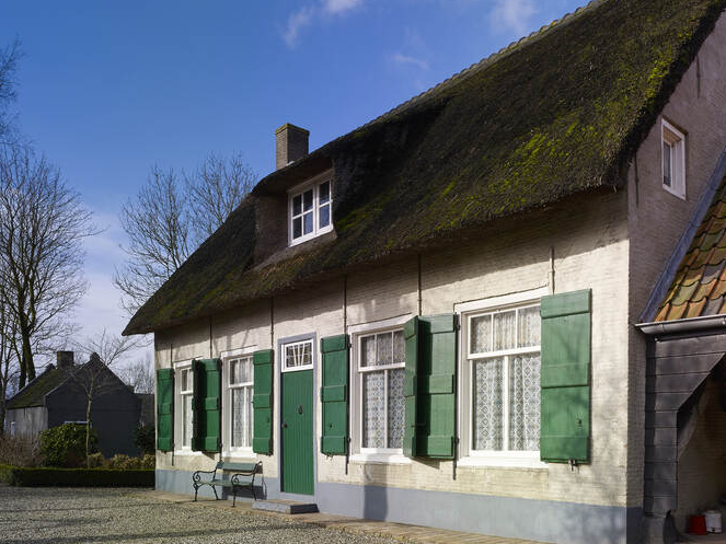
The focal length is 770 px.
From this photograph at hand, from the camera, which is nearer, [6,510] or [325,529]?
[325,529]

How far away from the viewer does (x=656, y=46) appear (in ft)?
26.0

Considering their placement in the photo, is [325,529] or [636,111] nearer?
[636,111]

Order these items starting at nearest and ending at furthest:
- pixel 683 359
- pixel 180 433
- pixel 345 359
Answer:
pixel 683 359 → pixel 345 359 → pixel 180 433

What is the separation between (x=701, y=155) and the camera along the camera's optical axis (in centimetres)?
830

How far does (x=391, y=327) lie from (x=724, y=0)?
5.42 m

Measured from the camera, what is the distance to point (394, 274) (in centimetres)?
984

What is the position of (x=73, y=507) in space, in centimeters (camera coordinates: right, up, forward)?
(-472, -385, 1281)

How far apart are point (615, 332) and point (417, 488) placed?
11.0 feet

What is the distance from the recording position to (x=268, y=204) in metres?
13.3

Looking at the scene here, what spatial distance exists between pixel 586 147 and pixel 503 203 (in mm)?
988

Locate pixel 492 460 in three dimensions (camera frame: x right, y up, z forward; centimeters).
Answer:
(139, -203, 824)

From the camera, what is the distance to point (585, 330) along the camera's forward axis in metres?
7.27

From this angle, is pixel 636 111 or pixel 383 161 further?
pixel 383 161

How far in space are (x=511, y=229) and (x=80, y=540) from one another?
601 cm

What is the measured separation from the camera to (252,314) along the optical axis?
43.0ft

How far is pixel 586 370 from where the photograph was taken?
7.18 metres

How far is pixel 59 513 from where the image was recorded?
11806 mm

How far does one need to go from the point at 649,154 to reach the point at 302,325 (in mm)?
5915

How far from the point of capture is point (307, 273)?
35.2 ft

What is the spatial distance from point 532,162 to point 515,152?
0.61 metres

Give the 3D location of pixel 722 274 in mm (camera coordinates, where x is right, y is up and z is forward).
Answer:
(3367, -21, 7050)

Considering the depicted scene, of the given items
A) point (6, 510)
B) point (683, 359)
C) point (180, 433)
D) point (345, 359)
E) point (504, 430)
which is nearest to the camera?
point (683, 359)
